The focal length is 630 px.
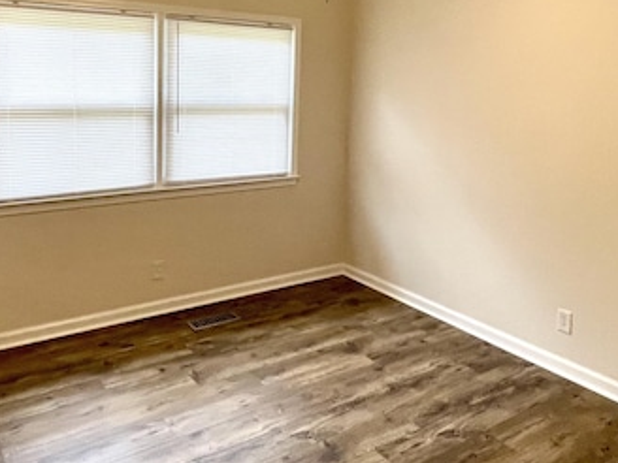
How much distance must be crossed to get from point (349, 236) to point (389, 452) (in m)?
2.41

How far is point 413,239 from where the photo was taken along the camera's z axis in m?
4.28

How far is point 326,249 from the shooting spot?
491cm

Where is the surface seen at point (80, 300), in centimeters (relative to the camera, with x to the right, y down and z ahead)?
(-133, 39, 399)

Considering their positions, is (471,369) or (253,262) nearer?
(471,369)

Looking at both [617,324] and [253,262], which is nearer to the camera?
[617,324]

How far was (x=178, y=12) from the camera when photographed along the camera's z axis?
12.8 ft

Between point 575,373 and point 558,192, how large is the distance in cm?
95

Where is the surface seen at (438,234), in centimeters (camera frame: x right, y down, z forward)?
(85, 1, 406)

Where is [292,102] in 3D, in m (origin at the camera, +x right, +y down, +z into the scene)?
(-0.10, -0.93, 4.50)

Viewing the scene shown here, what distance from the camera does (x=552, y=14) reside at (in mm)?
3087

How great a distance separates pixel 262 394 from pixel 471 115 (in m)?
1.95

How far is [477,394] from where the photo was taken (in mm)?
3151

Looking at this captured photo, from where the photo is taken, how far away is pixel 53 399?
3.22 metres

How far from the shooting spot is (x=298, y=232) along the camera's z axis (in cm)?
474

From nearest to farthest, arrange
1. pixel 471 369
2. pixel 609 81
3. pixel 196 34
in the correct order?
pixel 609 81, pixel 471 369, pixel 196 34

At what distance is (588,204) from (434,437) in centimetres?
137

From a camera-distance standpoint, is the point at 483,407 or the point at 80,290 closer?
the point at 483,407

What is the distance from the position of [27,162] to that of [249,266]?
5.15 feet

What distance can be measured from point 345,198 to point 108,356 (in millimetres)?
2062

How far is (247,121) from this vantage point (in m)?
4.38

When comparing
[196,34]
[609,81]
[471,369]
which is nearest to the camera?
[609,81]

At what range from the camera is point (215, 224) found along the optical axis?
4368 millimetres
